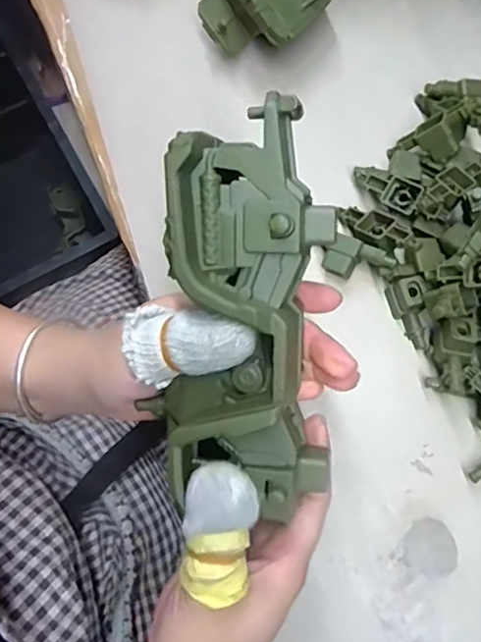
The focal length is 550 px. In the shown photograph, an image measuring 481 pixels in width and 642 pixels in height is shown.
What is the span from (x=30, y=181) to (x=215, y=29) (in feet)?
2.657

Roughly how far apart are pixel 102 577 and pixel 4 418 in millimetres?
153

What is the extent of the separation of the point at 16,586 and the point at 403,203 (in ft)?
1.121

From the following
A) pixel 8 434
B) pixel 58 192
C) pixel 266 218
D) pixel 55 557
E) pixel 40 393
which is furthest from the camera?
pixel 58 192

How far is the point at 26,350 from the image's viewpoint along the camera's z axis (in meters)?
0.296

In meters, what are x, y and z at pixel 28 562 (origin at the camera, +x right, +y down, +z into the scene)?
(-0.128, 0.146, 0.333)

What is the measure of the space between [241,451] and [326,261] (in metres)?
0.167

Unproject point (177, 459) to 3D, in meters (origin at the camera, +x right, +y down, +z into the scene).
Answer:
(-0.026, 0.058, 0.229)

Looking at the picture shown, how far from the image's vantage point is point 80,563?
0.375 meters

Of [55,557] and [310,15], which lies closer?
[55,557]

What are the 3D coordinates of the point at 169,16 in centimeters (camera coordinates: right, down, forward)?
(-5.6, -24.0, 43.0)

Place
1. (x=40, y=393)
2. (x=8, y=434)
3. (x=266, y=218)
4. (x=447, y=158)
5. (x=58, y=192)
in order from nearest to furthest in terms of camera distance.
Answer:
(x=266, y=218) → (x=40, y=393) → (x=447, y=158) → (x=8, y=434) → (x=58, y=192)

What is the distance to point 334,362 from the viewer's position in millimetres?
262

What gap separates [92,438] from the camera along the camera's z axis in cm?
47.5

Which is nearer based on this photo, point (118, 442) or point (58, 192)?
point (118, 442)

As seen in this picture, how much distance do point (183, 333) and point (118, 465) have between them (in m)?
0.267

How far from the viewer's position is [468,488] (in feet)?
1.130

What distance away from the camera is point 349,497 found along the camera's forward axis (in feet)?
1.131

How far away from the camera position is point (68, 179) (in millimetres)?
1094

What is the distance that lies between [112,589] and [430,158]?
0.401 metres

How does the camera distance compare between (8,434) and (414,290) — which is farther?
(8,434)

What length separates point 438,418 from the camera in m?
0.353

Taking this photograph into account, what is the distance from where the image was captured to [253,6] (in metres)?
0.362
